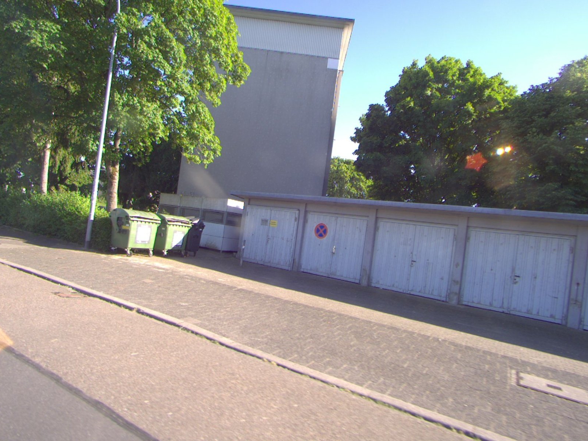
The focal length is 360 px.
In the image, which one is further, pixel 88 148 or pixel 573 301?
pixel 88 148

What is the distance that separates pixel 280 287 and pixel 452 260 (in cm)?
541

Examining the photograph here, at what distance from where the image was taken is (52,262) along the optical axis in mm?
9163

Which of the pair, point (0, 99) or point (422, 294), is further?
point (0, 99)

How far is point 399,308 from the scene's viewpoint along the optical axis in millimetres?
9267

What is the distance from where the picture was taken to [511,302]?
10218 mm

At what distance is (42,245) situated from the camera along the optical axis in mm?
11419

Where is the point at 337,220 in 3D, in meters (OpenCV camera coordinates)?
(1.59, 0.00, 13.32)

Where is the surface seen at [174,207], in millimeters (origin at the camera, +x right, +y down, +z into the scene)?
(-6031, -644, 18103)

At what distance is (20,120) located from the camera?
14.9 m

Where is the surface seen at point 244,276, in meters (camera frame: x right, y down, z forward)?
(-1.49, 1.63, 10.75)

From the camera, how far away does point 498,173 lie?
1991 cm

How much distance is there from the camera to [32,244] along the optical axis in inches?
447

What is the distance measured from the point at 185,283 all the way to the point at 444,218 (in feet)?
25.9

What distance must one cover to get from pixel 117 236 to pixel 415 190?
21.0 metres

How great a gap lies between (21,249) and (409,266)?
11.8m

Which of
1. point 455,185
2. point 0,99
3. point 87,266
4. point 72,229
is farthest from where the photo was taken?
point 455,185

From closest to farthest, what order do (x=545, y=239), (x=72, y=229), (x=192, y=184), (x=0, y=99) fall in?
(x=545, y=239), (x=72, y=229), (x=0, y=99), (x=192, y=184)

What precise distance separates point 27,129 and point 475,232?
18945mm

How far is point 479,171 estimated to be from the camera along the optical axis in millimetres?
21349

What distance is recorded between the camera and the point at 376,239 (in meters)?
12.5

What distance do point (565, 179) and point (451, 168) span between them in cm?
652

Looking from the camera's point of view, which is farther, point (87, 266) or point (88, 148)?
point (88, 148)
